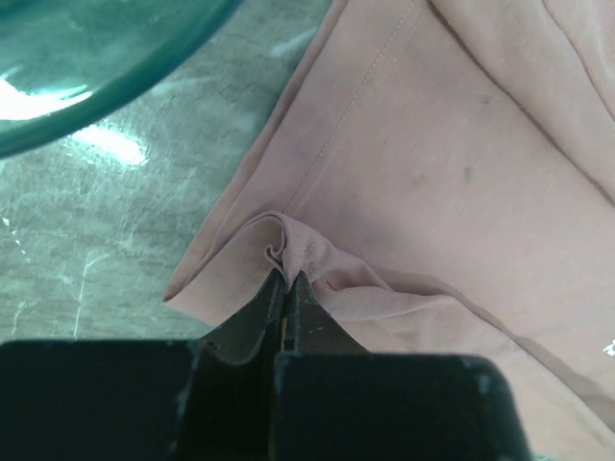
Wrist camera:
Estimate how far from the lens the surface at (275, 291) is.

approx. 116mm

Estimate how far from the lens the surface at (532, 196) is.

approx. 185mm

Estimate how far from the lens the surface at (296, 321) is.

approx. 92mm

